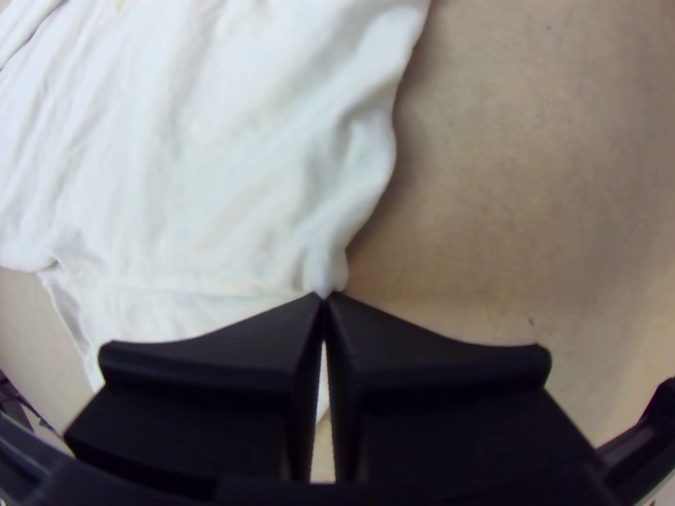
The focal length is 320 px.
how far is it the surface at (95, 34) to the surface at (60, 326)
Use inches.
Around 8.3 in.
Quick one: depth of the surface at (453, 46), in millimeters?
It's about 96 mm away.
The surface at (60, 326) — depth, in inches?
6.8 in.
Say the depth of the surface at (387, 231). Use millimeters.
116 mm.
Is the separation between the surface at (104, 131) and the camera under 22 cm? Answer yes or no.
yes
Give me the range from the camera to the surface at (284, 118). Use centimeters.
10.8 cm or so.
